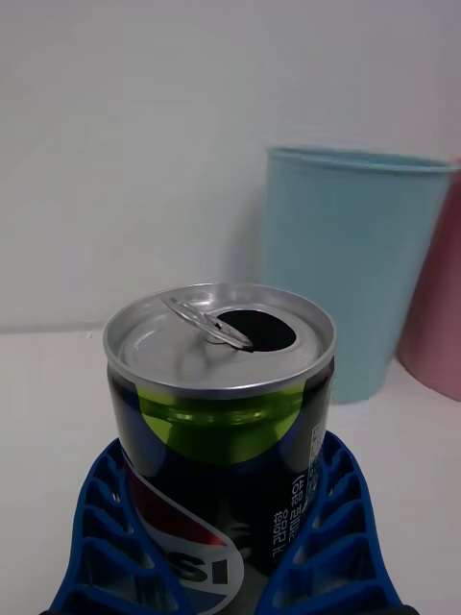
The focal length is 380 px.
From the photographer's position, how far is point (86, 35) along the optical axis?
0.343 metres

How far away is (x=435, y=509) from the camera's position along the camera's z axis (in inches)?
10.59

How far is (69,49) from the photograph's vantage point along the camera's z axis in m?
0.345

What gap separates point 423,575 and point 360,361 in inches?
6.55

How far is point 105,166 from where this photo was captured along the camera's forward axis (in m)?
0.394

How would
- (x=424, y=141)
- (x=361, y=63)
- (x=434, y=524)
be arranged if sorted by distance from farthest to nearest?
1. (x=424, y=141)
2. (x=361, y=63)
3. (x=434, y=524)

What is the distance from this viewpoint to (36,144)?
375 millimetres

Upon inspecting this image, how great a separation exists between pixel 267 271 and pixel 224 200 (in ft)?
0.405

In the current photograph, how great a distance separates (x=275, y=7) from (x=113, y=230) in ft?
0.897

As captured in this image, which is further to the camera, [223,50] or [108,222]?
[108,222]

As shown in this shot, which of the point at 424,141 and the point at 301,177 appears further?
the point at 424,141

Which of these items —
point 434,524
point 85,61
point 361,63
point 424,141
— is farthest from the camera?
point 424,141

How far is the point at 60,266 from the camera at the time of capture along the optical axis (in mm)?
432

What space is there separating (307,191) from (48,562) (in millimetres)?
302

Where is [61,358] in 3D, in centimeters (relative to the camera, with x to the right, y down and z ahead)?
(-18.3, 5.4, 41.1)

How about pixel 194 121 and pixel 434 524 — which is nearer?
pixel 434 524

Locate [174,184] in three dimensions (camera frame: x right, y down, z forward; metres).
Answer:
(-0.060, -0.137, 0.415)

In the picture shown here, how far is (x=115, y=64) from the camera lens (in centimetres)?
35.6

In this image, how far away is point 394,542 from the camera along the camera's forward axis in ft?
0.803

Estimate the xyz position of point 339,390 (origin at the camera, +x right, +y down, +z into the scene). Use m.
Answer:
(0.106, 0.078, 0.363)

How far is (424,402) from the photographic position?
382 mm

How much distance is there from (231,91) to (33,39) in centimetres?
18.7

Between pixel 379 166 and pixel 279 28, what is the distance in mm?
211
